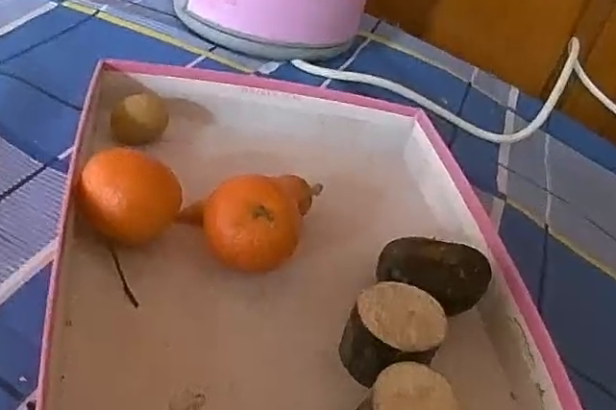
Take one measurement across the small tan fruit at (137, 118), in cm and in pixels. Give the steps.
True size: about 3.0 cm
Edge pixels: (109, 122), (169, 114)
Size in pixels = sqrt((169 - 109)^2 + (122 - 114)^2) = 61 px
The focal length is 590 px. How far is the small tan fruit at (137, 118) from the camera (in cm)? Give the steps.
Depth = focal length * true size / size in pixels = 590 * 3.0 / 61 = 29.0 cm
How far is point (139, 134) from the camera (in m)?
0.28
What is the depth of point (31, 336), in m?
0.20
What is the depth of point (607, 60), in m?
0.44
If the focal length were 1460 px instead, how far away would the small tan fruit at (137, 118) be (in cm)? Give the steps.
Depth = focal length * true size / size in pixels = 1460 * 3.0 / 61 = 71.8 cm
